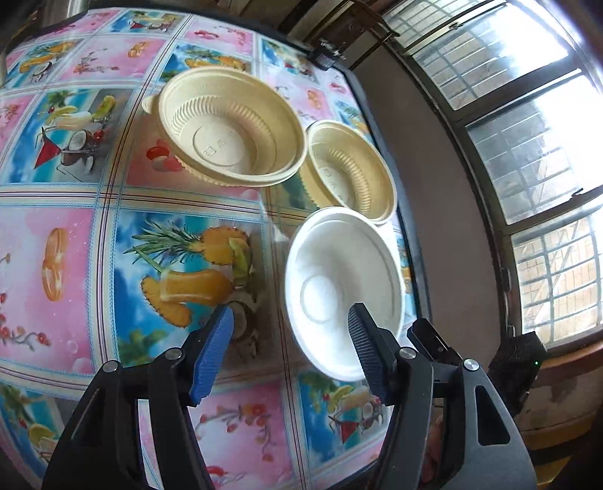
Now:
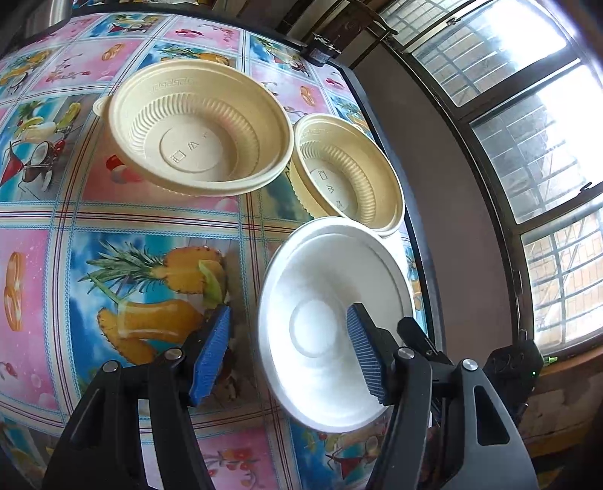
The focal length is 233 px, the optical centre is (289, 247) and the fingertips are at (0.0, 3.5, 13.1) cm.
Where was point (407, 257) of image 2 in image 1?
[398, 246]
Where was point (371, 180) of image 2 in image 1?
[368, 178]
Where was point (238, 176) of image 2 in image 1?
[259, 171]
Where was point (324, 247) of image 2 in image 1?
[329, 232]
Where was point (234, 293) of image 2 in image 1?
[257, 266]
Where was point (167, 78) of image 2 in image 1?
[199, 82]
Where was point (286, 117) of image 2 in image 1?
[300, 124]
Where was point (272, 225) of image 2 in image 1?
[287, 213]
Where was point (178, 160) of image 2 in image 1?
[209, 154]
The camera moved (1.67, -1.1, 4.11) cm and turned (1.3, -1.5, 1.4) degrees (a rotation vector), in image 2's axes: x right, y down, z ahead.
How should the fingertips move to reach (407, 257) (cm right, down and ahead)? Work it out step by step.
Match in image 1: (398, 246)
Lens distortion: small
Corrected for the turn = (398, 246) rotated by (-1.3, 1.5, -1.4) degrees = (406, 249)
Parallax in y = 249 - 257 = -8 px, too small to triangulate
Depth: about 29.2 cm
Right of the camera: about 16.4 cm
Down from the camera: about 1.4 cm
From the fingertips = (right, down, depth) - fingertips = (16.4, 1.4, 29.2) - (0.0, 3.5, 13.1) = (16.4, -2.1, 16.1) cm
Between the fingers? no
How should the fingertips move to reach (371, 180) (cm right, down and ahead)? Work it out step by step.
Match in image 1: (368, 178)
Lens distortion: small
Corrected for the turn = (368, 178) rotated by (-1.3, 1.5, -1.4) degrees = (373, 181)
Parallax in x = 373 - 371 = 2 px, too small to triangulate
Depth: about 26.5 cm
Right of the camera: about 10.0 cm
Down from the camera: about -8.2 cm
From the fingertips = (right, down, depth) - fingertips = (10.0, -8.2, 26.5) - (0.0, 3.5, 13.1) = (10.0, -11.7, 13.4) cm
Between the fingers? no
